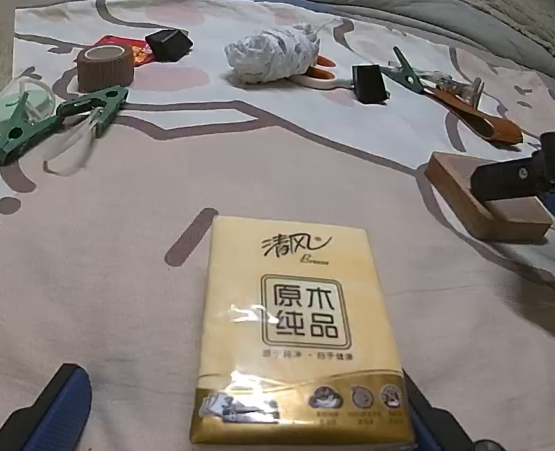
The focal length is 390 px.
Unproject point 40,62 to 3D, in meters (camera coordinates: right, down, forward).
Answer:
(-0.201, -0.150, 0.278)

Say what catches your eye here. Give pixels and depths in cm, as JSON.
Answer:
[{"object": "yellow tissue pack", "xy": [299, 337], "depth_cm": 9.6}, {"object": "crumpled white wad", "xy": [276, 51], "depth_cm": 25.6}, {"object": "tape roll", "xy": [104, 65], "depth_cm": 23.4}, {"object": "black binder clip", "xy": [369, 84], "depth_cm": 29.1}]

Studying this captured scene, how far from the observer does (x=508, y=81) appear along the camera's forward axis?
1.616 feet

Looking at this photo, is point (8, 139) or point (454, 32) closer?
point (8, 139)

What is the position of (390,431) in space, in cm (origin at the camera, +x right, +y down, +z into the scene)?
(2.8, 4.8, 8.1)

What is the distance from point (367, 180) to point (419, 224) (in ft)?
0.121

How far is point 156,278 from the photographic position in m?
0.129

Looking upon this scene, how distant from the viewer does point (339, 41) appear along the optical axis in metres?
0.393

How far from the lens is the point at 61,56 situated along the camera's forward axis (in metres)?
0.288

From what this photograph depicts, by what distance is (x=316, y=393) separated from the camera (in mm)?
85

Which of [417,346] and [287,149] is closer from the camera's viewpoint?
[417,346]

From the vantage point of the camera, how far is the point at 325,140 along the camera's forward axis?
9.05 inches

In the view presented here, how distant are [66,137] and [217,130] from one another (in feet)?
0.279

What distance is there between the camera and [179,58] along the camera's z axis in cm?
30.2

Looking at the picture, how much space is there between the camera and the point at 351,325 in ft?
0.331

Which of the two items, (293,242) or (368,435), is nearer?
(368,435)

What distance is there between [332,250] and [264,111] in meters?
0.150

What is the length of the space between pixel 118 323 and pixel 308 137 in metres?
0.156
